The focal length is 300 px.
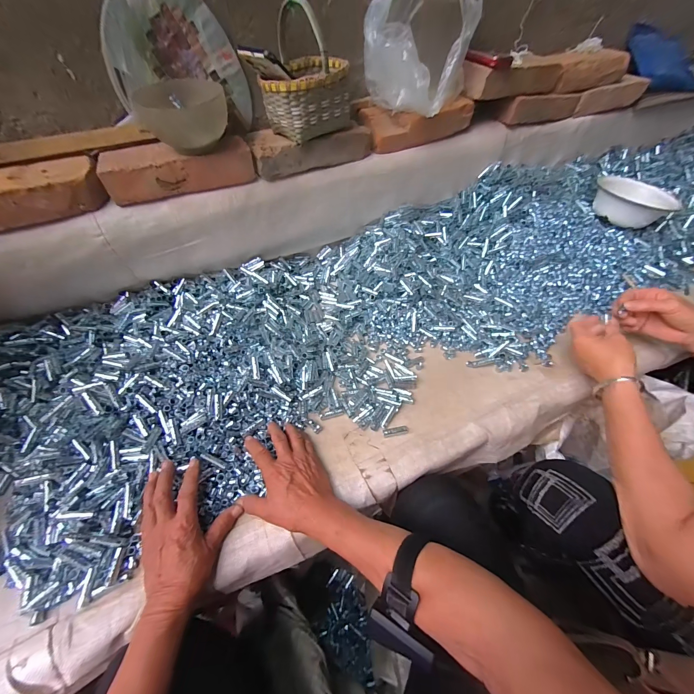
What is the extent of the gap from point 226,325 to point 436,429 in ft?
1.368

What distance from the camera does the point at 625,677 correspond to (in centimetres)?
37.1

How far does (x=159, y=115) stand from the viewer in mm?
421

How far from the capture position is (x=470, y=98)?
24.46 inches

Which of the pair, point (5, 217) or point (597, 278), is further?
point (597, 278)

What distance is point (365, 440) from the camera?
0.473m

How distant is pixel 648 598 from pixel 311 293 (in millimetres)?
682

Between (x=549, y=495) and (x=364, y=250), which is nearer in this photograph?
(x=549, y=495)

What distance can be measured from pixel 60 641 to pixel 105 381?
30.2 cm

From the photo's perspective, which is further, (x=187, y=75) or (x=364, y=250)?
(x=364, y=250)

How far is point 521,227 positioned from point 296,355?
597 mm

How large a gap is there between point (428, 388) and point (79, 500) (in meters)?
0.530

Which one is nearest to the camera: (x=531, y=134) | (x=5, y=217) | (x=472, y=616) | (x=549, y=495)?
(x=472, y=616)

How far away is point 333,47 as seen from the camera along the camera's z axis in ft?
1.813

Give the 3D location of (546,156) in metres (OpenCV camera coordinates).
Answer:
(0.538, -0.514, 0.804)

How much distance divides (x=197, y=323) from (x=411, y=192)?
0.558m

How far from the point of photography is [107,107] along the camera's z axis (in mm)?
491

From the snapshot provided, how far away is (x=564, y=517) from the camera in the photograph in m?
0.357

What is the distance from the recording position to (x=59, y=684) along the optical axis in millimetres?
314

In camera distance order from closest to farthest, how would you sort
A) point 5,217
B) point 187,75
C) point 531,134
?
point 5,217, point 187,75, point 531,134

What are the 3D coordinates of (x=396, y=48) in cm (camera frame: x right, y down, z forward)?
(8.1, -48.6, 48.7)

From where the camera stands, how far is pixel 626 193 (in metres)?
0.702

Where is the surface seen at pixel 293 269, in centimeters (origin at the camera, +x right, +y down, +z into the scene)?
(-12.8, -18.6, 71.7)
